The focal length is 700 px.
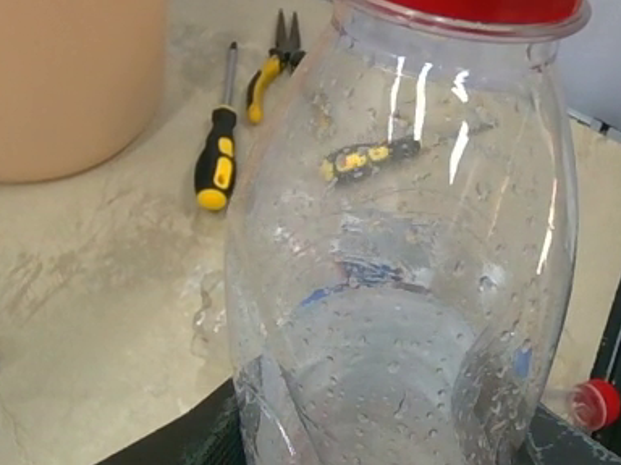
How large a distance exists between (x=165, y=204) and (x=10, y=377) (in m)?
0.16

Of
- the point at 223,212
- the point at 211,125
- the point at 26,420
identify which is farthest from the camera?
the point at 211,125

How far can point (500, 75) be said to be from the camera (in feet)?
0.28

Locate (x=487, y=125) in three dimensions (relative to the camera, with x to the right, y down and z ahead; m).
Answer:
(0.023, -0.014, 0.087)

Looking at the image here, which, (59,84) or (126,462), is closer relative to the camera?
(126,462)

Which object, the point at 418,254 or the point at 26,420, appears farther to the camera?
the point at 26,420

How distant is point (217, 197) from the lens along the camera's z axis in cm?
52.9

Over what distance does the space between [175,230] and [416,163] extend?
1.505 ft

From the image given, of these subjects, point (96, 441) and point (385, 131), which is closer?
point (385, 131)

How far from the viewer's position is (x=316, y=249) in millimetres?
99

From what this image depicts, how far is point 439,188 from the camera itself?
90mm

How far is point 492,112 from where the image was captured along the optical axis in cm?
8.6

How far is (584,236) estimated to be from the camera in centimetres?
57.6

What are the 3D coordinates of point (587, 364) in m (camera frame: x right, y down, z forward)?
(0.209, 0.099, 0.500)

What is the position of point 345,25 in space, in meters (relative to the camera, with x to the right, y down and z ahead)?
(0.005, -0.026, 0.090)

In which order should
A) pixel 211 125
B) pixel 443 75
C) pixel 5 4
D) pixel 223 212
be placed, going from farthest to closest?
pixel 211 125, pixel 223 212, pixel 5 4, pixel 443 75

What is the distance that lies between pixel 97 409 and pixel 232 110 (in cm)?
26.0

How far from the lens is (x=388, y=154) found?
9.1 cm

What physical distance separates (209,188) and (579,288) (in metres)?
0.30

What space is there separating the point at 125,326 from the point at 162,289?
3.6 centimetres

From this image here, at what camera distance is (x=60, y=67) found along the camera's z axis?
457 mm

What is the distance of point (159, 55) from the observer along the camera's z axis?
542 millimetres

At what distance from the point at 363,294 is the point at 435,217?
15 millimetres
